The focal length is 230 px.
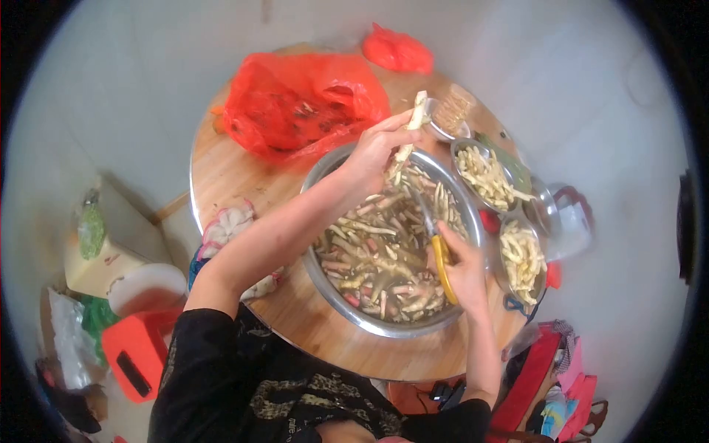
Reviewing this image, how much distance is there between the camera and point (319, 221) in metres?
0.294

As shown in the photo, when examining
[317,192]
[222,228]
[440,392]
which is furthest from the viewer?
[440,392]

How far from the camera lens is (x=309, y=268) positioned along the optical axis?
1.050 feet

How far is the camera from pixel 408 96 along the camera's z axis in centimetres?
74.7

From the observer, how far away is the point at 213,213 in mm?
410

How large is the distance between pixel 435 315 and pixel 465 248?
14.1cm

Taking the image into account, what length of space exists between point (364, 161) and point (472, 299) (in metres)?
0.245

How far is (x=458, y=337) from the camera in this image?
44.7 cm

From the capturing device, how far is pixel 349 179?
11.15 inches

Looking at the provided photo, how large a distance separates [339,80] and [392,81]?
446 mm

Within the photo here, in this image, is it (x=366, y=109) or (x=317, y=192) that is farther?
(x=366, y=109)

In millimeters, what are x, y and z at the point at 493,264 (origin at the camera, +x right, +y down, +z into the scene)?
(410, 106, 536)

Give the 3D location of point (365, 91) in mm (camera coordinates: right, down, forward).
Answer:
(38, -274, 406)

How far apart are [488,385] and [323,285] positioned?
35.4cm

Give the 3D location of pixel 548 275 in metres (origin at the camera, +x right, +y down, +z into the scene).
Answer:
(1.197, 0.293, 0.929)

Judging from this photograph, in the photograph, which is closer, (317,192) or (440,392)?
(317,192)

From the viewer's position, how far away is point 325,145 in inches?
18.07

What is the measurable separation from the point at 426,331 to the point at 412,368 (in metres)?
0.148

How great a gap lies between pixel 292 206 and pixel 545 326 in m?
1.904

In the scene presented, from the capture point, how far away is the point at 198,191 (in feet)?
1.383

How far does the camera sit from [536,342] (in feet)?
3.606

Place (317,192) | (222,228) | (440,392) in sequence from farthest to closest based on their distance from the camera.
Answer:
(440,392) > (222,228) > (317,192)
